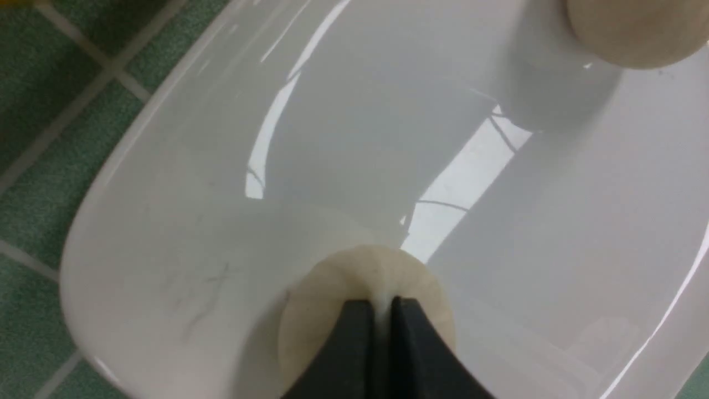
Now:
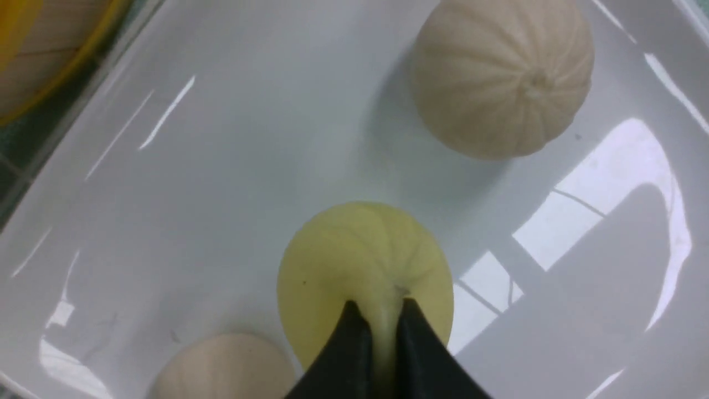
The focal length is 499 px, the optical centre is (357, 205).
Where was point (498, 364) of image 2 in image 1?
[590, 317]
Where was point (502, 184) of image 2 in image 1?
[612, 119]
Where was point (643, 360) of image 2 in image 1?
[690, 301]
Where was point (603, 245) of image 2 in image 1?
[672, 186]
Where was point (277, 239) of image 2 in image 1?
[415, 174]
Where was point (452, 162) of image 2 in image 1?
[579, 91]
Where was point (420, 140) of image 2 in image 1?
[558, 64]
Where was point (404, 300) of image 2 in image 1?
on the gripper
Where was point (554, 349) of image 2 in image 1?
[632, 296]
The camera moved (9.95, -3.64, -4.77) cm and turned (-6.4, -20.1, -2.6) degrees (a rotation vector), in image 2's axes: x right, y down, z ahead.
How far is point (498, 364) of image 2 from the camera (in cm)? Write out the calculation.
In image 1: (590, 317)
Lens distortion: small
With the camera's turn undone = (590, 317) rotated by (6.4, 20.1, 2.6) degrees = (842, 299)
Parallax in x = 842 - 498 = 344 px
Pixels from centre = 842 - 357 = 485 px
Depth = (focal length × move right - pixels from centre × move ahead) / parallax = (499 × 9.95 - 485 × (-4.77)) / 344 = (4965.05 - (-2313.45)) / 344 = 7278.5 / 344 = 21.2 cm
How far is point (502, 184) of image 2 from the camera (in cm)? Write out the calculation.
In image 1: (612, 119)
Lens distortion: small
With the camera's turn undone = (612, 119) rotated by (6.4, 20.1, 2.6) degrees = (917, 43)
Parallax in x = 917 - 502 = 415 px
Pixels from centre = 917 - 357 = 560 px
Depth = (focal length × move right - pixels from centre × move ahead) / parallax = (499 × 9.95 - 560 × (-4.77)) / 415 = (4965.05 - (-2671.2)) / 415 = 7636.25 / 415 = 18.4 cm
